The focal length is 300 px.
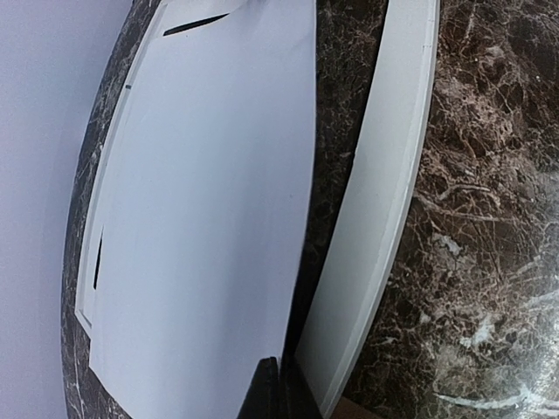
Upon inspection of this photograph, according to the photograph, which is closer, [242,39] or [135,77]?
[242,39]

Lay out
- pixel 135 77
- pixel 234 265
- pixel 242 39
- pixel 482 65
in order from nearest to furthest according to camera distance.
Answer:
pixel 482 65 < pixel 234 265 < pixel 242 39 < pixel 135 77

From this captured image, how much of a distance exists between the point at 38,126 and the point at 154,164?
319mm

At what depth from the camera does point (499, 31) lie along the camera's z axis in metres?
0.11

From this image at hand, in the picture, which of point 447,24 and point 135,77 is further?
point 135,77

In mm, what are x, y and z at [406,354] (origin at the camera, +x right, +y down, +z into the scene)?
(66, 71, 126)

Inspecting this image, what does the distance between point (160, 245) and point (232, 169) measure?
91 millimetres

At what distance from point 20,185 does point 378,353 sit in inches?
20.82

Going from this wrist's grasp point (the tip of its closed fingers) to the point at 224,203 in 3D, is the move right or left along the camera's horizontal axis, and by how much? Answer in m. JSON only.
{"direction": "left", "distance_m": 0.034}

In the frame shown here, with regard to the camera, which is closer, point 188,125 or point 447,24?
point 447,24

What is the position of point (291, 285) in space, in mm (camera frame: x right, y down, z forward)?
(10, 41, 163)

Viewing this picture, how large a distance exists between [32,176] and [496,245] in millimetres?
569

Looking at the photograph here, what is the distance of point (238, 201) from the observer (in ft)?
0.63

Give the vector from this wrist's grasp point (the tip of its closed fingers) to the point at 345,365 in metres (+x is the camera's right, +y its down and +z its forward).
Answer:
(0.035, 0.026, 0.045)

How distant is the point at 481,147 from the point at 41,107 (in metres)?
0.56

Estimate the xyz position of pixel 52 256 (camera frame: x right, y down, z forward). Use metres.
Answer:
(-0.382, 0.079, 0.420)

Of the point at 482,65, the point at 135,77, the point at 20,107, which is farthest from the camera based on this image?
the point at 20,107

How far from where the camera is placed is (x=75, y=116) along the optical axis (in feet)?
1.39

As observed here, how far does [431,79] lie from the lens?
0.13 metres

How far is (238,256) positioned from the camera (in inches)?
7.33

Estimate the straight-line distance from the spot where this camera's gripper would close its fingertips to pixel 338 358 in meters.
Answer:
0.06

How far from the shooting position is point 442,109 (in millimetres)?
131

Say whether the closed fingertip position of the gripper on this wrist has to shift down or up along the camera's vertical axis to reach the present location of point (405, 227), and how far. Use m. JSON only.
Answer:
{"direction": "up", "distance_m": 0.046}

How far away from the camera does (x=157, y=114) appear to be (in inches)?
10.40

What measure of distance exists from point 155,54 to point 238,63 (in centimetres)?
14.5

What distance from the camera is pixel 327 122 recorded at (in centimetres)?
16.9

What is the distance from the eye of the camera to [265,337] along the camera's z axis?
6.55 inches
